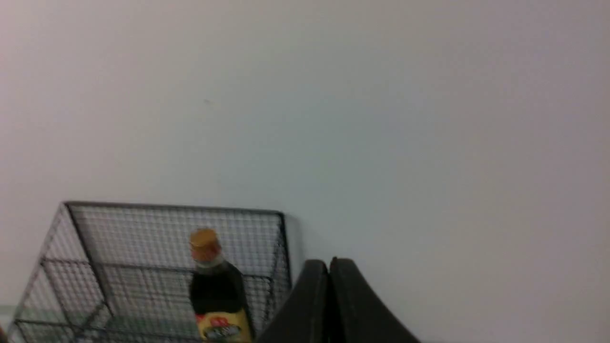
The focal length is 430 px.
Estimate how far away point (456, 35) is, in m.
0.475
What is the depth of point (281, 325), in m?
0.082
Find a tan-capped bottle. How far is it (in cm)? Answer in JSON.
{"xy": [217, 291], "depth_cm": 51.8}
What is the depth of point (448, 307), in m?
0.669
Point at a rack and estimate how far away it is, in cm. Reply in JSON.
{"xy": [143, 238], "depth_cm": 70.2}
